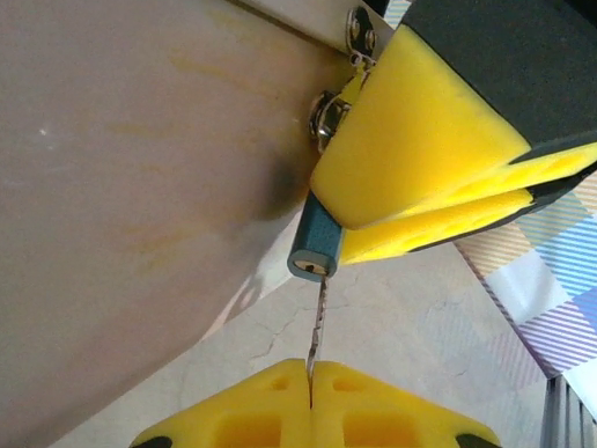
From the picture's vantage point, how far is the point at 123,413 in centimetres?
19.2

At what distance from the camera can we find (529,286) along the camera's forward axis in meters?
0.68

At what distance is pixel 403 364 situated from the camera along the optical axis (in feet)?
1.22

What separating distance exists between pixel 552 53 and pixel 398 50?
0.03m

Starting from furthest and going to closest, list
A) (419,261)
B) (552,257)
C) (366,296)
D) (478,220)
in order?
(552,257) → (419,261) → (366,296) → (478,220)

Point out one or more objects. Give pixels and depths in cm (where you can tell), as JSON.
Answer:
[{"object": "padlock", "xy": [317, 242], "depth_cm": 9.7}, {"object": "pink tin", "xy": [96, 168]}, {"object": "key", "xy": [317, 329]}]

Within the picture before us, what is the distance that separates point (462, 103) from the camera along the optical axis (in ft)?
0.28

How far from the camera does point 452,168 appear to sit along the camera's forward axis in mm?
84

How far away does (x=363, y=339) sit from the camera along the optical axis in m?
0.35

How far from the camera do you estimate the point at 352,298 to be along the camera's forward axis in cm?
37.3

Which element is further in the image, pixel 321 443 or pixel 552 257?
pixel 552 257

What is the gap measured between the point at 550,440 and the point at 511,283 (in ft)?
0.81

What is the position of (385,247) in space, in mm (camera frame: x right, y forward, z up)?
(21, 110, -6)

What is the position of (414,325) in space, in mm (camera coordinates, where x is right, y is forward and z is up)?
(108, 423, -95)

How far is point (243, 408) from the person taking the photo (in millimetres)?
73

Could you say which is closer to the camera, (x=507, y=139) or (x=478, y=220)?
(x=507, y=139)

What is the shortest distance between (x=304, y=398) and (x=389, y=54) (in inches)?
2.63

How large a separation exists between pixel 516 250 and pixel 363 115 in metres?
0.67
